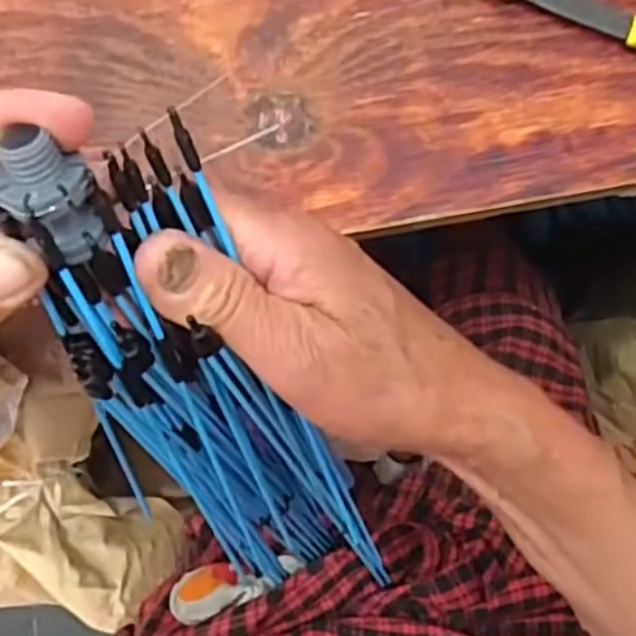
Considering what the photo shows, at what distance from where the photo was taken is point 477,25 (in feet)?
1.13

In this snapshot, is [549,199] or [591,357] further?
[591,357]

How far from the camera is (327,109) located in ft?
1.13

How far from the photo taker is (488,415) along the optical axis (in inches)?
9.38

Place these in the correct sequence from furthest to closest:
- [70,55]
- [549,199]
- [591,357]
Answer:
[591,357]
[70,55]
[549,199]

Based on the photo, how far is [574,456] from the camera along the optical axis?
0.24 meters

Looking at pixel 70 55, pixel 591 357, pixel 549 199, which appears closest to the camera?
pixel 549 199

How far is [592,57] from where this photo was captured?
0.34 meters

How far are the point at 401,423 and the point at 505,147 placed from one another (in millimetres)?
156

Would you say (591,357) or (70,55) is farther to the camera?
(591,357)

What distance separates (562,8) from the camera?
337 mm

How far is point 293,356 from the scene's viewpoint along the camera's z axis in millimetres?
227

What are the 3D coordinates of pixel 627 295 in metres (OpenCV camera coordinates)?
(0.395, -0.029, 0.938)

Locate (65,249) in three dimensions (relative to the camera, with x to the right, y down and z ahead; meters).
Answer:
(-0.068, -0.018, 0.210)

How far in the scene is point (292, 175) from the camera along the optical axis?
1.111 ft

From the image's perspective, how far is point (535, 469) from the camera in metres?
0.24

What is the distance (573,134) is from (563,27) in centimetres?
5.2

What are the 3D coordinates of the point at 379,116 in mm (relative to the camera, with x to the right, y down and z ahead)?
(28, -91, 340)

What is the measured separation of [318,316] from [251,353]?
0.078ft

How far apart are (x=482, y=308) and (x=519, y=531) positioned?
293 mm

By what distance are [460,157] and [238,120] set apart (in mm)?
102
